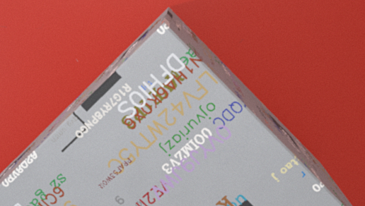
Question: distance from the box near x=162, y=171 to the spot at pixel x=88, y=192 in cm? Roughly is fine.
Answer: 3 centimeters

Question: distance from the spot at pixel x=103, y=67 to the spot at pixel x=290, y=52 in cm? Roughly is fine.
Answer: 10 centimeters

Question: distance from the spot at pixel x=183, y=101 to the spot at pixel x=11, y=7 in cm? Roughly is fine.
Answer: 13 centimeters

Question: distance from the spot at pixel x=272, y=55 to the spot at pixel x=134, y=94 in cm? Roughly is fine.
Answer: 11 centimeters

Question: Need depth of the box near x=162, y=171 from the camera. (in cm) Roughly is fine.
Answer: 19 centimeters

